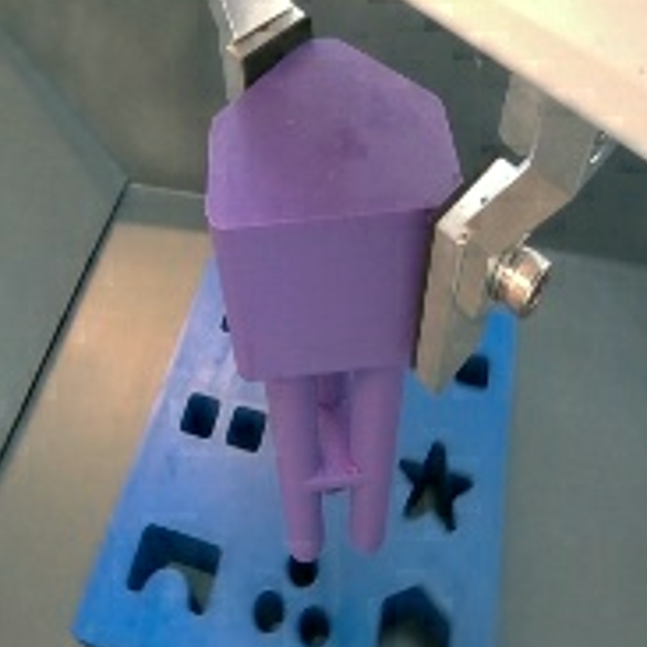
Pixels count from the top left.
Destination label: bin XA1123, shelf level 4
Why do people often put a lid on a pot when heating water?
A lid traps heat, so the water boils sooner.
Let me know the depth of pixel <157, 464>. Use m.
0.35 m
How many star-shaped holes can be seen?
One.
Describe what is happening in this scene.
A metal gripper is holding a purple piece with a block-like top and prongs pointing down. Below it is a blue board with cut-out holes of various shapes, resting in a grey area.
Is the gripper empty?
No, it has a piece between its jaws.
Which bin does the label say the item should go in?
XA1123
